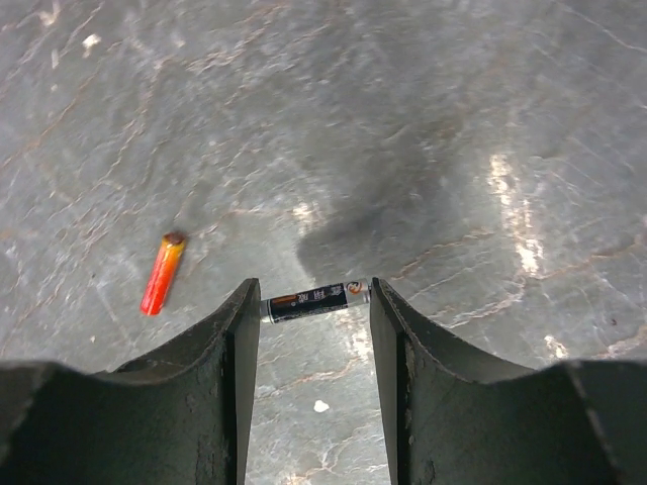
The surface at (x=269, y=261) — depth, in cm?
=> 18.2
So how far away from us is the surface at (x=240, y=197) in this picture, in cm?
=> 17.9
Looking at this photo, what's the depth of the surface at (x=307, y=19), in cm?
=> 15.3
Which of the surface at (x=516, y=256) or the surface at (x=279, y=350) is the shorter distance from the camera?
=> surface at (x=516, y=256)
Roughly how far is the surface at (x=516, y=256) from the surface at (x=307, y=19) in the actual scene, in cm?
=> 12.3
What's the range from the camera to the surface at (x=301, y=209), in cm?
=> 17.2
